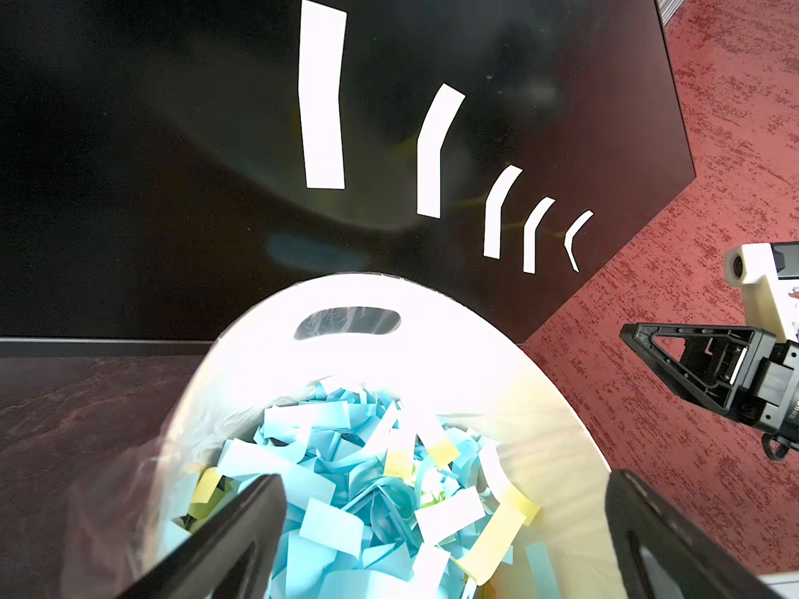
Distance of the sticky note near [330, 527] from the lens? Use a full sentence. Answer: The z-distance from the camera to the sticky note near [330, 527] is 18.3 cm.
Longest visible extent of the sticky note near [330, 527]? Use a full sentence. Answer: The overall length of the sticky note near [330, 527] works out to 3.3 cm.
